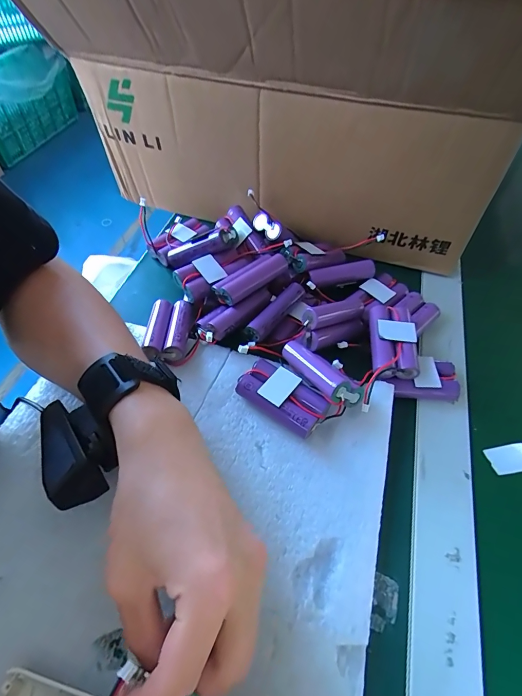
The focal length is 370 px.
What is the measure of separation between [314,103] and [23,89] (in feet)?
6.475

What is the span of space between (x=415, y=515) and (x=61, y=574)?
23.1 centimetres

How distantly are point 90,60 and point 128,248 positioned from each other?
4.144 ft

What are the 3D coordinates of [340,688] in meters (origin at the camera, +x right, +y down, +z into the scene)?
(0.042, 0.180, 0.194)

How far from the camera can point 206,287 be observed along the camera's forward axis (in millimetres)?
336

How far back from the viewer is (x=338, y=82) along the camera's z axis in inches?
10.52

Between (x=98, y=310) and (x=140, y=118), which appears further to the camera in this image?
(x=140, y=118)

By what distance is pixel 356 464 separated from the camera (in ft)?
0.848

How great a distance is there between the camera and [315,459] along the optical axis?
0.263 m

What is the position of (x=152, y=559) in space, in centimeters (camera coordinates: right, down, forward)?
(-4.8, 9.3, 16.2)

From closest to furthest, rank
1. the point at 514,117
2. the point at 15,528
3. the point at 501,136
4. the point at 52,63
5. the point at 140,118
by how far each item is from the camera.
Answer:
the point at 15,528
the point at 514,117
the point at 501,136
the point at 140,118
the point at 52,63

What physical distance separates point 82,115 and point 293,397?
242.2 cm

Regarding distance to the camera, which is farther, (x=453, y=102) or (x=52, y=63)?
(x=52, y=63)

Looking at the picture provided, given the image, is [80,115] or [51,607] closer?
[51,607]

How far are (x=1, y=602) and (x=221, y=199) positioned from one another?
0.375 meters

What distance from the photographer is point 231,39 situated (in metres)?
0.267

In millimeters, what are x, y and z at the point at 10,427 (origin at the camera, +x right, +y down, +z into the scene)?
(-189, 60, 277)

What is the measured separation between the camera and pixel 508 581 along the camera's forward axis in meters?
1.240

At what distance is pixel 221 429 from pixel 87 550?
112 mm

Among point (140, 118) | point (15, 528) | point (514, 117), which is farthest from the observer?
point (140, 118)

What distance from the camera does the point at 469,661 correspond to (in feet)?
0.684

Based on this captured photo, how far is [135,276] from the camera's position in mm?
386

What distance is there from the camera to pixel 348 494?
248mm
